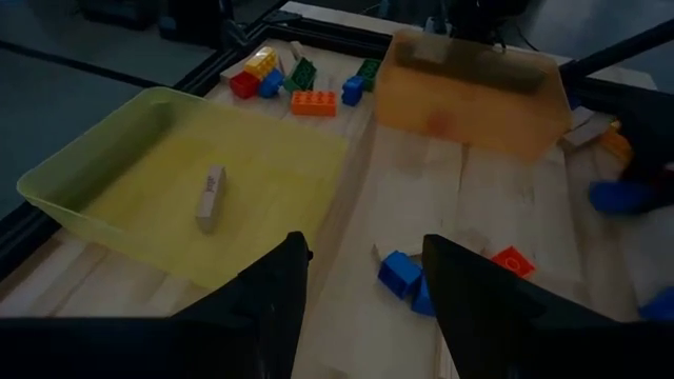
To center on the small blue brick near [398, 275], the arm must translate right.
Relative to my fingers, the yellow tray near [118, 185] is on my left.
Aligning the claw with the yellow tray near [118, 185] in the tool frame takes 26.3cm left and 6.9cm down.
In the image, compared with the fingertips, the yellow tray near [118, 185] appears higher.
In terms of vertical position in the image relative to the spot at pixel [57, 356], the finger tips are further up.
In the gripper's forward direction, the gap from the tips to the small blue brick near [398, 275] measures 16.4cm.
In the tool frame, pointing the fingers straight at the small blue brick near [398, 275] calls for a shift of 4.2cm right and 11.8cm down.
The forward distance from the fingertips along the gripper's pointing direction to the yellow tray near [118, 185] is 26.8cm.
